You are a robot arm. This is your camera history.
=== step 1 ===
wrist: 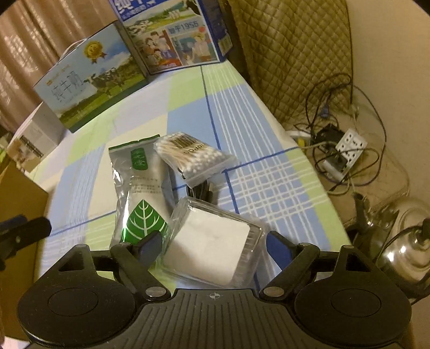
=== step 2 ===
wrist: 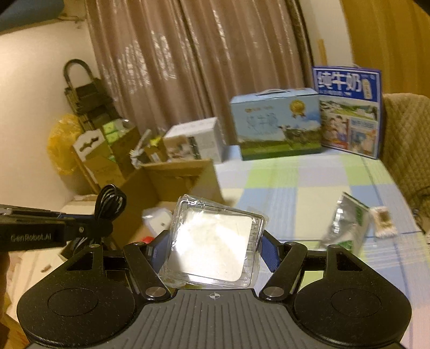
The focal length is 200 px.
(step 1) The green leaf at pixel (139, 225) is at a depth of 0.185 m.
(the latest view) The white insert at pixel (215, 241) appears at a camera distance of 0.126 m.
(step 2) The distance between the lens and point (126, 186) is 0.469 m.
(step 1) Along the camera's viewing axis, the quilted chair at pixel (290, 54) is 0.466 m out.
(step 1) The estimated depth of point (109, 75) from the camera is 0.389 m.
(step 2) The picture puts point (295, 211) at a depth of 0.426 m.
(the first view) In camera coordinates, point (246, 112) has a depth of 0.276 m.
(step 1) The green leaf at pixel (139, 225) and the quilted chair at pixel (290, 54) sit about 0.591 m from each other.
